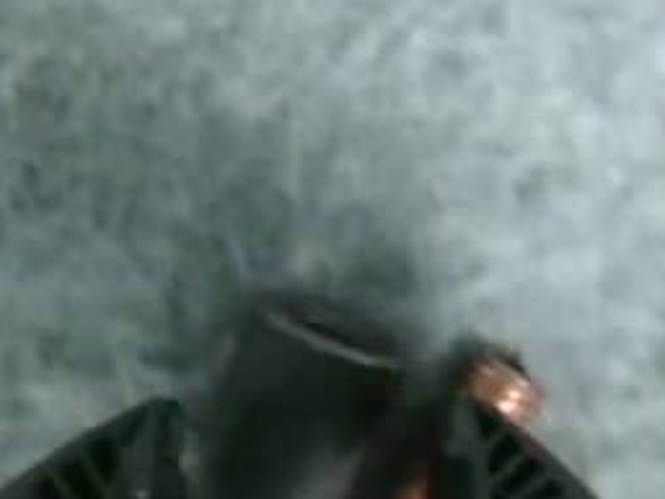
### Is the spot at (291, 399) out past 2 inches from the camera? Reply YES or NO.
YES

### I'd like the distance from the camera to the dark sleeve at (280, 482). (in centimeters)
I'd estimate 12.3 centimeters.

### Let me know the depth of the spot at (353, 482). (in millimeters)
It's roughly 127 millimeters from the lens.

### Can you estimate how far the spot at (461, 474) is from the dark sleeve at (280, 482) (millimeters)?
They're about 21 millimeters apart.

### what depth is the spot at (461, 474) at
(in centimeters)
It's about 11.3 centimeters away.

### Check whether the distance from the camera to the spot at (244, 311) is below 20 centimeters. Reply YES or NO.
YES

